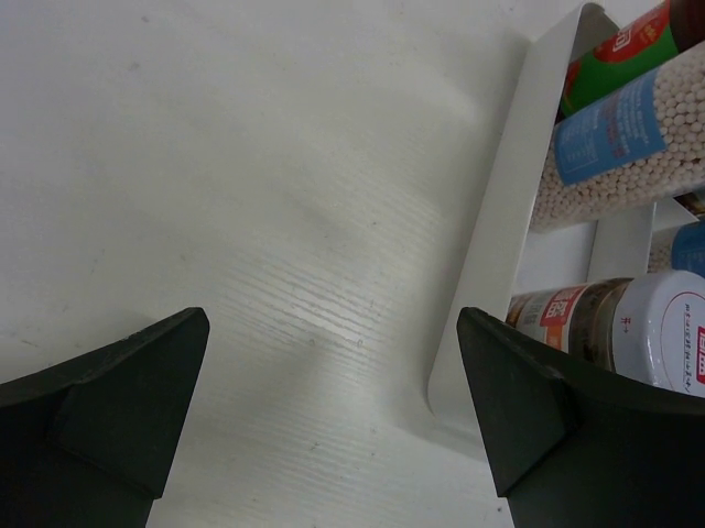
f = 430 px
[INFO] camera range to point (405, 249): 0.226 m.
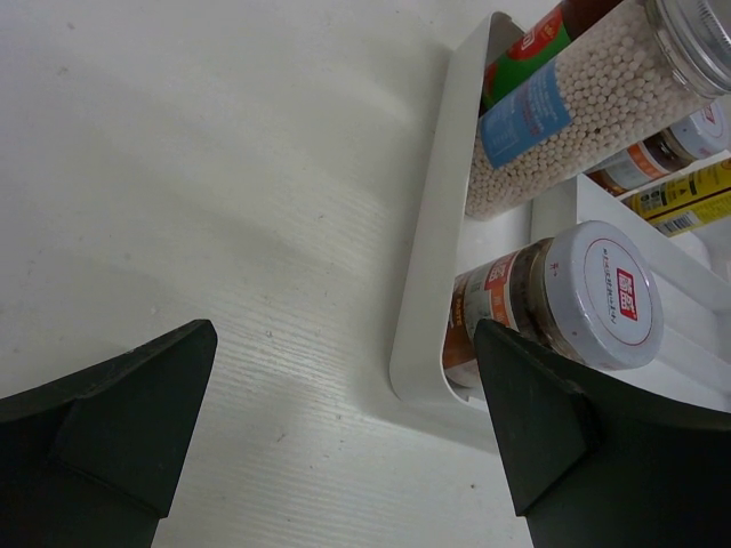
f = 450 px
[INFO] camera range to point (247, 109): 0.230 m.
